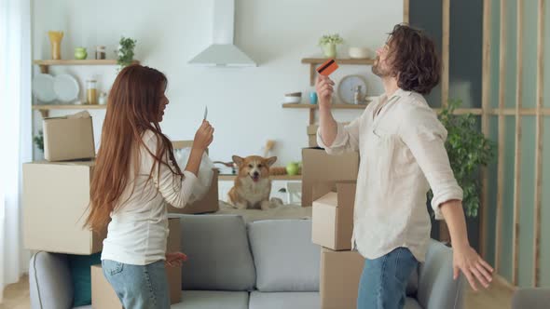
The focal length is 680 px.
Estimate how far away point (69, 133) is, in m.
2.691
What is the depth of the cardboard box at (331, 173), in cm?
328.1
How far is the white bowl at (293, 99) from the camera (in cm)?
617.6
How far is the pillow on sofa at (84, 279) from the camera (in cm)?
281.6
